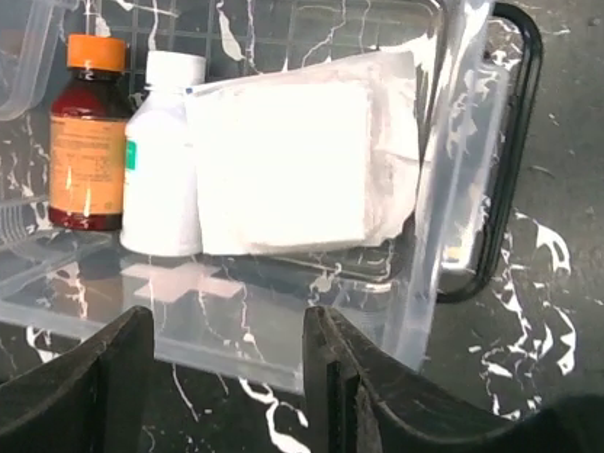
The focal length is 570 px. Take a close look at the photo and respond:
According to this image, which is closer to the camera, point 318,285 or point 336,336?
point 336,336

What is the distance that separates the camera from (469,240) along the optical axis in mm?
296

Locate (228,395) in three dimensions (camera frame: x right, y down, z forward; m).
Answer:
(-0.045, 0.103, 0.341)

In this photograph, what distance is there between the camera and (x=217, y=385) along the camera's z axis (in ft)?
1.12

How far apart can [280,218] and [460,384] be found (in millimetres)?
133

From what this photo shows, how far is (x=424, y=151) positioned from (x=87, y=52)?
0.573ft

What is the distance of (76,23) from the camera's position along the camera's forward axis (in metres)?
0.32

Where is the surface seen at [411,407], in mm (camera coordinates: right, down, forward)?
(15, 25, 80)

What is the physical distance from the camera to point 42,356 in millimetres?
366

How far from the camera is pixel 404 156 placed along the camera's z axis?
285 mm

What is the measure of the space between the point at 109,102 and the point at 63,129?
0.089 ft

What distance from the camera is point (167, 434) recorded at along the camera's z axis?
0.35 metres

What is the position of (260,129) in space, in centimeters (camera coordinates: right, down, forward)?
(-2.0, -4.6, 27.7)

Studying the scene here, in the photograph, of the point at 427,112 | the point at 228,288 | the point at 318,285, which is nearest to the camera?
the point at 228,288

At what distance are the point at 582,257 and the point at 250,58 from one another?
0.19 meters

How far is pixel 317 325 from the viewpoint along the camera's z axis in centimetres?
12.6

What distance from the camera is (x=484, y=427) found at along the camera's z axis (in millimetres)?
71

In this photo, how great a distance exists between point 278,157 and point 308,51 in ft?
0.20

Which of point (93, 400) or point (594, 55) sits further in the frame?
point (594, 55)

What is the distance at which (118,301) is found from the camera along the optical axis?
0.23m

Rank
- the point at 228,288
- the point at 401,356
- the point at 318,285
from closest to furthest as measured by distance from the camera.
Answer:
the point at 401,356 → the point at 228,288 → the point at 318,285

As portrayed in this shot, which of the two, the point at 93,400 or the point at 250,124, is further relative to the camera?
the point at 250,124
